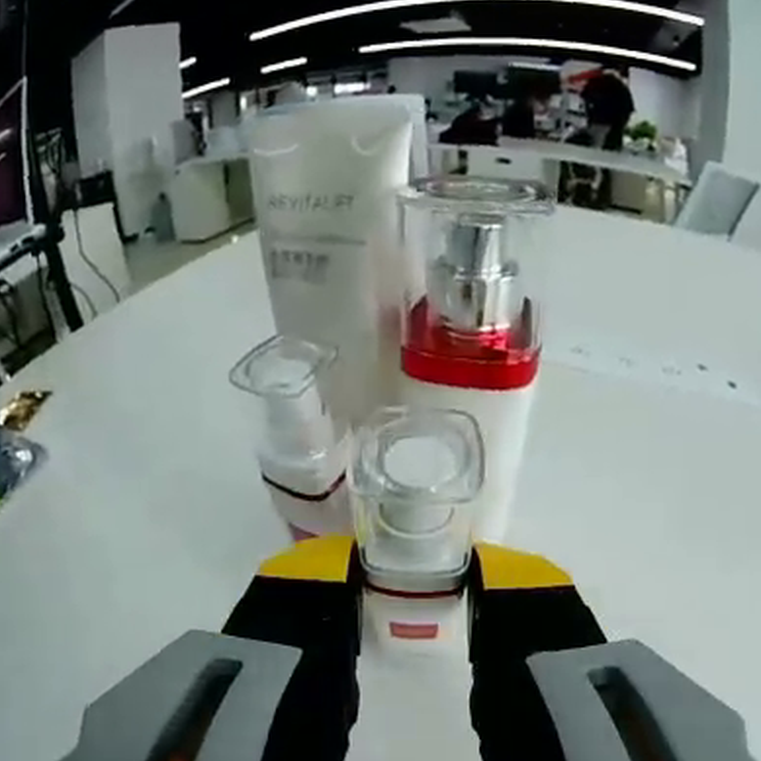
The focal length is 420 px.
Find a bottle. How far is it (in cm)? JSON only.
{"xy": [470, 229], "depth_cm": 9.7}
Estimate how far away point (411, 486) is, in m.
0.079
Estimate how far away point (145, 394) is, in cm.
29.5
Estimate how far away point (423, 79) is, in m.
4.572
